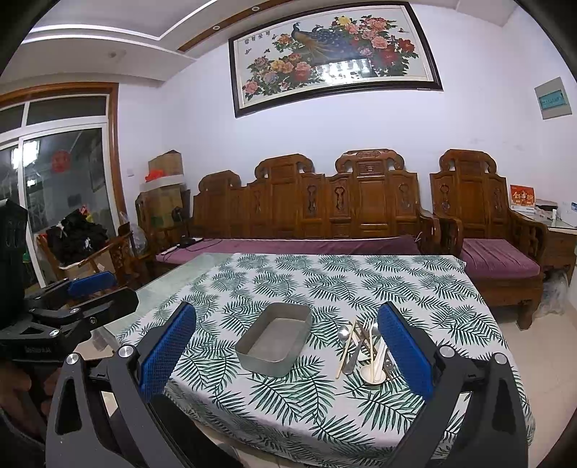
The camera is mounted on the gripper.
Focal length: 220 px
1. Determine the distance from the spot at [402, 249] to the spot at [259, 56]. (in metres) Use a full sentence.
A straight line from the spot at [402, 249] to the spot at [259, 56] would be 2.0m long.
2. How far away from the viewer does the spot at [99, 230] sit? (in metres) Use a full sentence.
The spot at [99, 230] sits 1.4m from the camera.
3. Identify whichever of the spot at [198, 183] and the spot at [256, 213] lies farther from the camera. Use a full sentence.
Of the spot at [198, 183] and the spot at [256, 213], the one with the larger depth is the spot at [198, 183].
4. Where along the depth axis is the spot at [259, 56], counting from the camera? (in metres) Use a full sentence.
The spot at [259, 56] has a depth from the camera of 1.5m.
5. i need the depth for the spot at [406, 222]
(in metres) Use a full sentence.
The distance from the camera to the spot at [406, 222] is 1.4m.
6. Where along the depth axis is the spot at [402, 249], counting from the camera? (in metres) Use a full sentence.
From the lens, the spot at [402, 249] is about 1.2m away.
